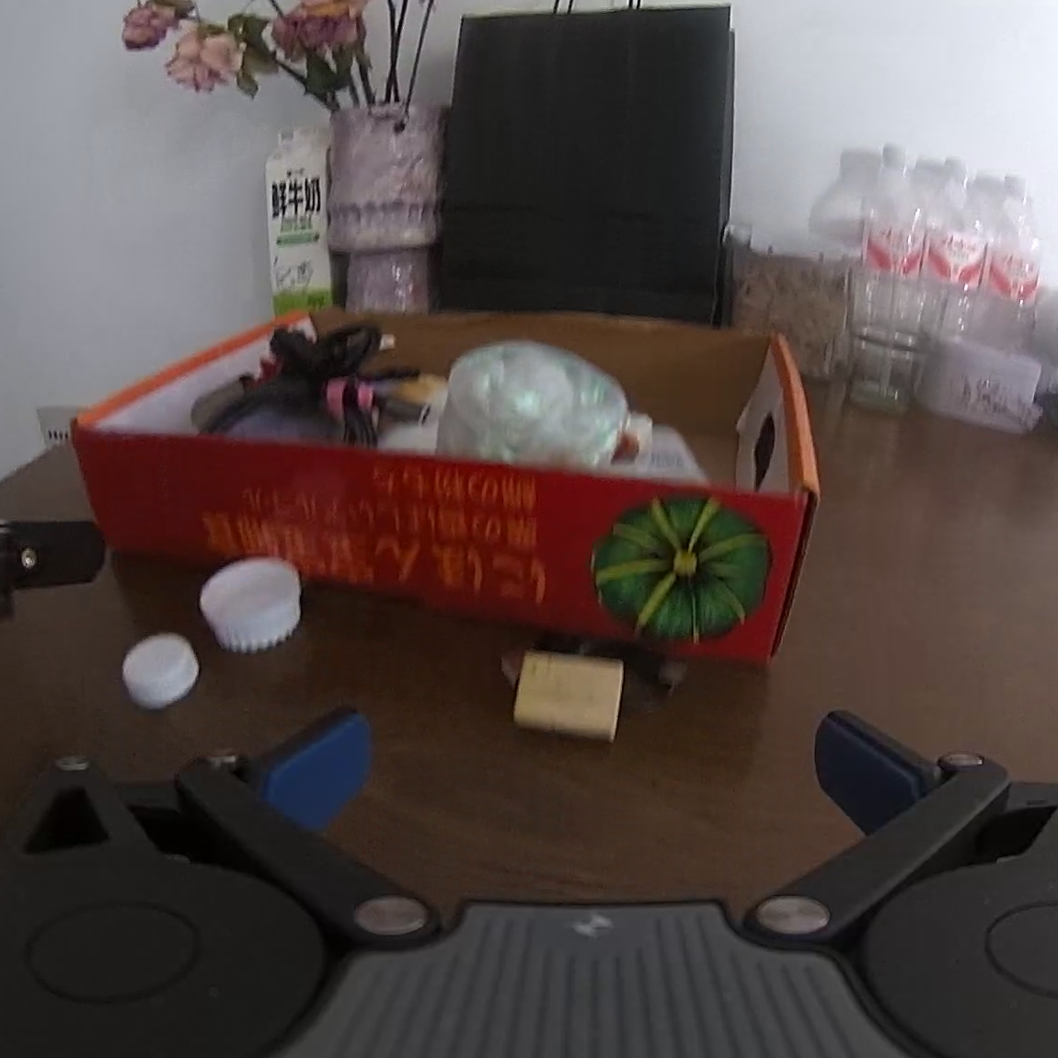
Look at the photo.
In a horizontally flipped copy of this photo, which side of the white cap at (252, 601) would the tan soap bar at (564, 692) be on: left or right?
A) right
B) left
B)
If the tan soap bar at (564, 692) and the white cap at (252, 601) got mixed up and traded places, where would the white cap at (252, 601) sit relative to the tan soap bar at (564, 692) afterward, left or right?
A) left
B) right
B)
